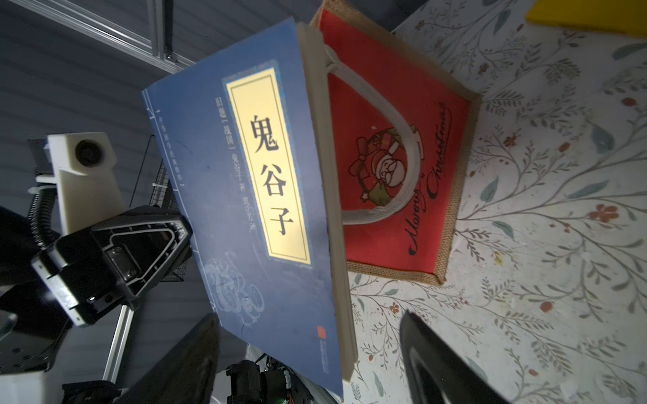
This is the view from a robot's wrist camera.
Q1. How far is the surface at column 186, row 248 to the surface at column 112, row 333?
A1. It comes to 67.4 cm.

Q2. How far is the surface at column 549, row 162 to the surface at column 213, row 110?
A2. It comes to 33.1 cm.

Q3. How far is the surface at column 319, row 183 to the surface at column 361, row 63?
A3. It comes to 19.2 cm.

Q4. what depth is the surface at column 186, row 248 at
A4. It's about 18.4 cm away.

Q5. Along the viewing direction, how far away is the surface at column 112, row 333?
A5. Approximately 60.5 cm.

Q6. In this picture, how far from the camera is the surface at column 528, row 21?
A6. The camera is 28.5 cm from the surface at column 528, row 21.

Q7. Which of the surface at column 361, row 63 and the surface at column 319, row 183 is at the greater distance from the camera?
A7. the surface at column 361, row 63

